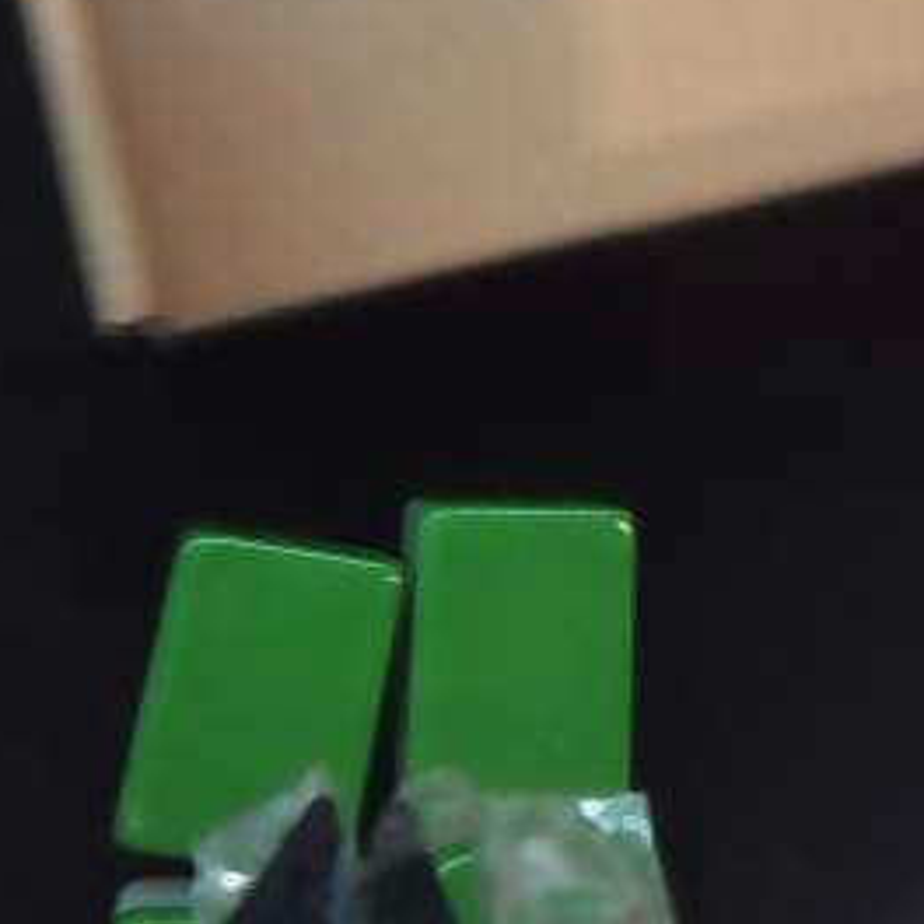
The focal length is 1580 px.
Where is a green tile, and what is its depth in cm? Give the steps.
Position in the image: (516, 652)
Edge pixels: (515, 790), (525, 504)
Size in the image = sqrt((525 - 515)^2 + (790 - 504)^2) = 286 px
Real size: about 4.0 cm
Distance = focal length * real size / size in the image = 1580 * 4.0 / 286 = 22.1 cm
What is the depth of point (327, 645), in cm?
22.4
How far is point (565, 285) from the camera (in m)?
0.260
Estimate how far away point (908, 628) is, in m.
0.263
